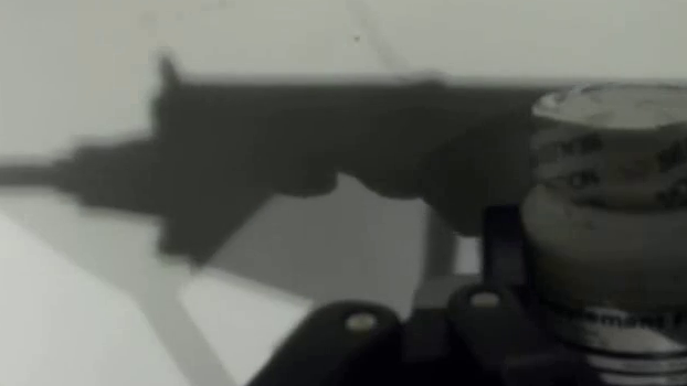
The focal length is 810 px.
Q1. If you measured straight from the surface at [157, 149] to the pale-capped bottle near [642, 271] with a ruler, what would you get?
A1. around 10.6 centimeters

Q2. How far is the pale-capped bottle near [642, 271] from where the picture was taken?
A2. around 13.4 centimeters

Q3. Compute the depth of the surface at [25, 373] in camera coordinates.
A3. around 20.3 centimeters

